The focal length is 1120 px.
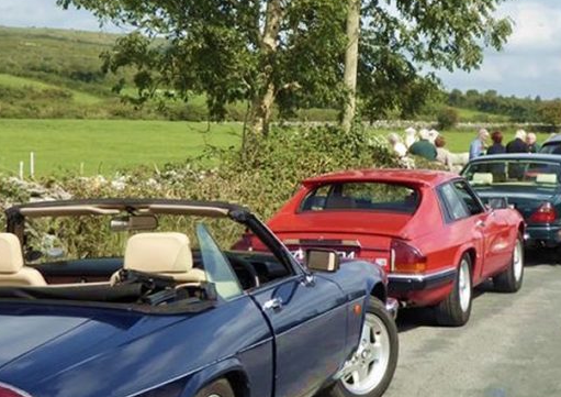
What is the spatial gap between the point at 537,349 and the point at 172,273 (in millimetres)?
5055

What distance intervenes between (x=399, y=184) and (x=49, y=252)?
4.79 m

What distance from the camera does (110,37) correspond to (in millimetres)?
21907

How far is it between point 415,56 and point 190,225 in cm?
1359

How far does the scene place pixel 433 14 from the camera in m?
23.9

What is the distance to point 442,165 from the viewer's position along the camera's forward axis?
21648 millimetres

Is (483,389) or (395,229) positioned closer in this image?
(483,389)

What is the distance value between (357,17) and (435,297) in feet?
37.7

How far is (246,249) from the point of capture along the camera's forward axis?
8.59 metres

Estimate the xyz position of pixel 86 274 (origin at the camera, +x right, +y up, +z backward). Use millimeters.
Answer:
(-1032, -403, -5980)

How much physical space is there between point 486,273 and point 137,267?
22.7 ft

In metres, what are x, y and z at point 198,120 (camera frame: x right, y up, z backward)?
(-1.54, 1.45, -21.17)

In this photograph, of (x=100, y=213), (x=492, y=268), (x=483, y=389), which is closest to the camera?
(x=100, y=213)

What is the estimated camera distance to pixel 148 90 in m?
21.3

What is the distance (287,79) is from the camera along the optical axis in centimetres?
2014

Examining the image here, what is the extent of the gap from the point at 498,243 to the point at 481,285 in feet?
5.54

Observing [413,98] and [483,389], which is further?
[413,98]

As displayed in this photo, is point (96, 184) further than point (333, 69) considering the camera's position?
No

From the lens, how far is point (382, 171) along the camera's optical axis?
1089cm

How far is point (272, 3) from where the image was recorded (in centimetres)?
2057

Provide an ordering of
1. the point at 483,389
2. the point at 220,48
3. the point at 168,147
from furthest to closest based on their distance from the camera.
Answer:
the point at 168,147
the point at 220,48
the point at 483,389

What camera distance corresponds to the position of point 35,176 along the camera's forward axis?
13926mm

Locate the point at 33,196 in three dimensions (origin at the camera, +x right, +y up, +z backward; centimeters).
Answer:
(-260, 2, -1189)
